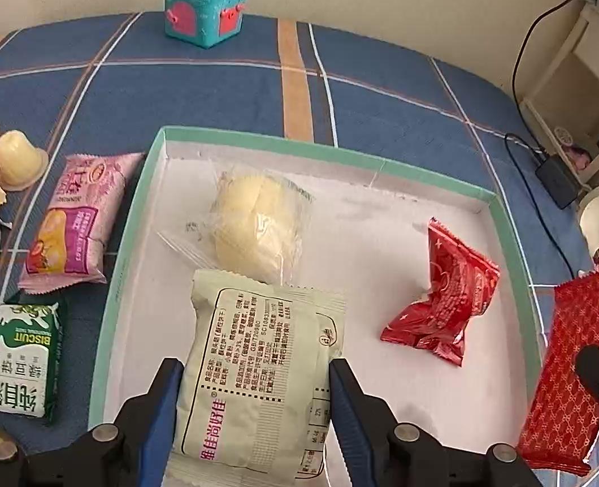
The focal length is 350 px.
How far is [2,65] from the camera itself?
27.0 cm

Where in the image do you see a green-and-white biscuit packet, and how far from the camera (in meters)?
(23,360), 0.131 meters

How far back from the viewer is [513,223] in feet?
1.050

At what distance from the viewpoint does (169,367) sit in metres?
0.099

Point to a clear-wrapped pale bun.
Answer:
(256, 224)

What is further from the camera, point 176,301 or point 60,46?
point 60,46

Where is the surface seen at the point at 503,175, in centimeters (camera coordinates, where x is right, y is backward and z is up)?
(24.4, -35.8, 8.5)

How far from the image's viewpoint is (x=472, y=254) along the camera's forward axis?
0.701ft

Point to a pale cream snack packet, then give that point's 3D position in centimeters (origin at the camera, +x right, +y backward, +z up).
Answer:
[259,382], at (-1.2, -10.5, -4.4)

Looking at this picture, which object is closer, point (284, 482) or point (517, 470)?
point (517, 470)

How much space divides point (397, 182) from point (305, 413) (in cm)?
21.8

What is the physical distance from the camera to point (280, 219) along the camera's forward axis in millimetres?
183

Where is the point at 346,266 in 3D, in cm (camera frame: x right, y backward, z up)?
(3.2, -23.5, -1.5)

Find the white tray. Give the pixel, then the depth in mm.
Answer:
(516, 258), 255 mm

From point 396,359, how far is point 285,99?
0.795ft

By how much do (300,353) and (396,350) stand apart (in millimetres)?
123

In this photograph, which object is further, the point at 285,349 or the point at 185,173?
the point at 185,173

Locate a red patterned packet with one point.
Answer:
(568, 374)

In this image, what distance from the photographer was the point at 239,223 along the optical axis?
0.173 m

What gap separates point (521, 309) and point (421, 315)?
11.6cm

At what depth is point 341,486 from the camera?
16.3cm

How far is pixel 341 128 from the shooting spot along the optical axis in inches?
12.11

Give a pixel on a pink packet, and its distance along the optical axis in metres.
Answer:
[78,221], 0.166 metres
